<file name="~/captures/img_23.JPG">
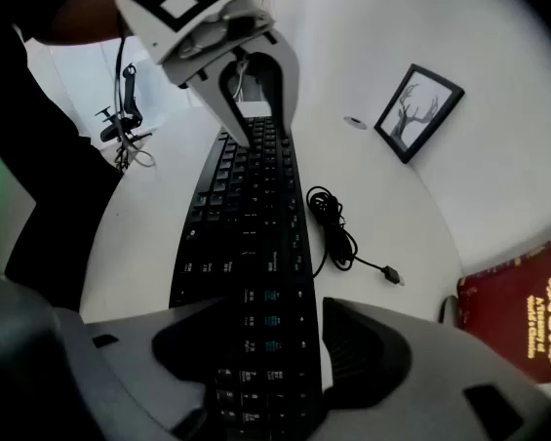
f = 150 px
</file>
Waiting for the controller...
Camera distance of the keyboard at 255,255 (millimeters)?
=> 113 millimeters
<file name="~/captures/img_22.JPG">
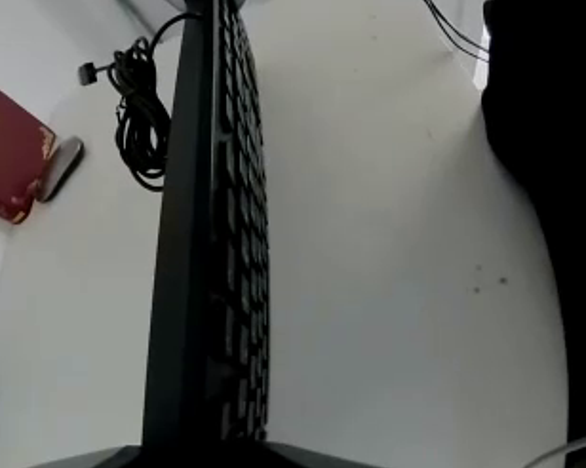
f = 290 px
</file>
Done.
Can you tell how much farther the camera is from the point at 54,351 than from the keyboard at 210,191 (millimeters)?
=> 100 millimeters
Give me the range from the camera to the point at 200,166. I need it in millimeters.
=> 105 millimeters
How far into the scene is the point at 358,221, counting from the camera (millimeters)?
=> 219 millimeters
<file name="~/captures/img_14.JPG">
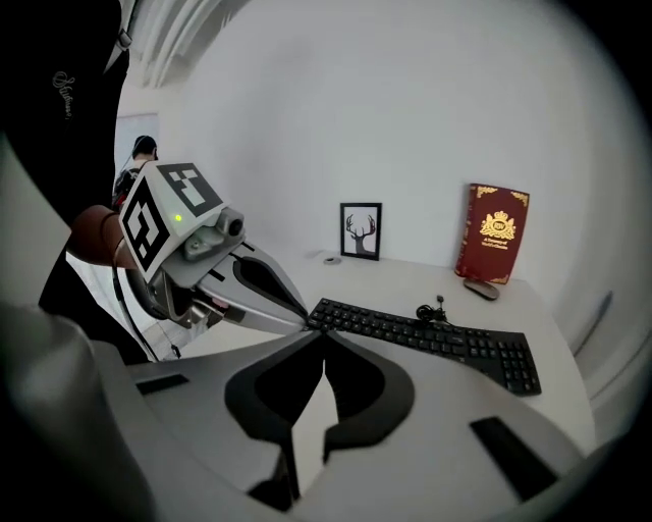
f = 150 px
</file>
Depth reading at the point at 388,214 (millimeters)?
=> 484 millimeters
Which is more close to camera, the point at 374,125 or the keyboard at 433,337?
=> the keyboard at 433,337
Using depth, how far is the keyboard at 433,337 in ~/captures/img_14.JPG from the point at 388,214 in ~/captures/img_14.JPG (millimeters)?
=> 392 millimeters
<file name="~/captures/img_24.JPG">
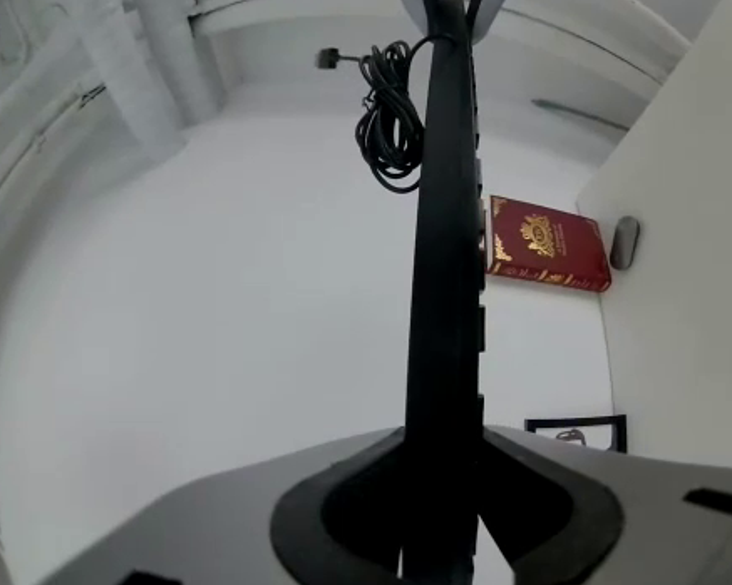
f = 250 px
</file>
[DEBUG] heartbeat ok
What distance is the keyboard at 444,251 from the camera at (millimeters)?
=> 98 millimeters
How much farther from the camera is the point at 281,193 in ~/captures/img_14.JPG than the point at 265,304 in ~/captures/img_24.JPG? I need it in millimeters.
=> 218 millimeters
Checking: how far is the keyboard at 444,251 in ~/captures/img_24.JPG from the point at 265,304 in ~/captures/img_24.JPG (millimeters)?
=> 425 millimeters
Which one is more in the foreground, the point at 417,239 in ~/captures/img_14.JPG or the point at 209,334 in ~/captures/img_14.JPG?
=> the point at 209,334 in ~/captures/img_14.JPG
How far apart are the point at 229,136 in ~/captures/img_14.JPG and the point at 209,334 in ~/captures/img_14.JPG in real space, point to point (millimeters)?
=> 1059 millimeters
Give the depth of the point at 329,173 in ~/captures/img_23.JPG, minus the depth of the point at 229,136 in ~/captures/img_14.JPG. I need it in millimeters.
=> -491 millimeters
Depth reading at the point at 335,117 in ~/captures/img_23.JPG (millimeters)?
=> 335 millimeters
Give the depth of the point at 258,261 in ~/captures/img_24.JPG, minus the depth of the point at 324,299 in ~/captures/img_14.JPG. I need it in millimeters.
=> 164 millimeters
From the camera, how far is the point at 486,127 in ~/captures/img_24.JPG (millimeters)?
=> 650 millimeters
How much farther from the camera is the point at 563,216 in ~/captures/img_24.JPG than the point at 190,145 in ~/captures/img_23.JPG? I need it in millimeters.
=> 192 millimeters
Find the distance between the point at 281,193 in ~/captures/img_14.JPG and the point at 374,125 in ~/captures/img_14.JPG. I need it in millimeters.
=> 480 millimeters
